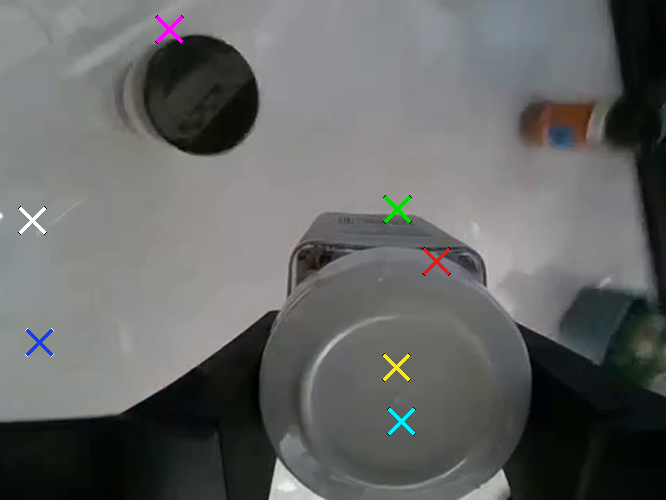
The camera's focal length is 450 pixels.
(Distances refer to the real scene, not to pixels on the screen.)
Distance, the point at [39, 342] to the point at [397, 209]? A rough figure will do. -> It comes to 26cm.
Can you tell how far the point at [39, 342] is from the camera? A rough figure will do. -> About 26cm.
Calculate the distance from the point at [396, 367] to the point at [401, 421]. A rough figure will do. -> approx 1cm
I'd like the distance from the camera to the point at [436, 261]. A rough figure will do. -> It's 8cm away.
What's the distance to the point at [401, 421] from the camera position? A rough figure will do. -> I'd estimate 7cm.
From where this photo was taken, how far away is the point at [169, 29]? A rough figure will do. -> 26cm from the camera.
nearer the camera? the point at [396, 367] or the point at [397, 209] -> That's the point at [396, 367].
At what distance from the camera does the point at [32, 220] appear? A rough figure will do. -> Roughly 25cm.
